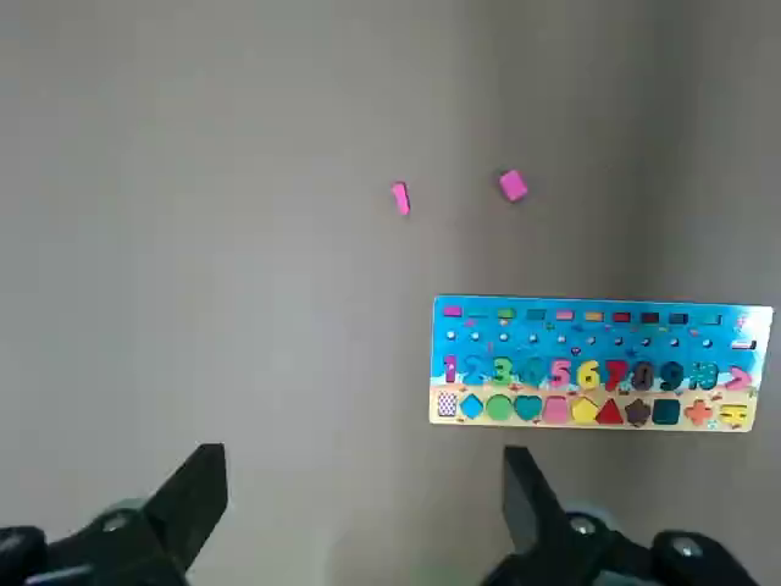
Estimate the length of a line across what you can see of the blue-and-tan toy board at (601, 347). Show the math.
True size ≈ 17.7 cm
Edges: (598, 427), (603, 301)
Size in pixels = √((603 - 598)² + (427 - 301)²) = 126 px
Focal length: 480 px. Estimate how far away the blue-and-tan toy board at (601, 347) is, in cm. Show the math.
Depth = focal length × true size / size in pixels = 480 × 17.7 / 126 = 67.4 cm
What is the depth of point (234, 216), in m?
0.607
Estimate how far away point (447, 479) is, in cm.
66.9
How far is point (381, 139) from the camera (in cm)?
58.8
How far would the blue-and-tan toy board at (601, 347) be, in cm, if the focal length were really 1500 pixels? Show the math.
Depth = focal length × true size / size in pixels = 1500 × 17.7 / 126 = 210.7 cm
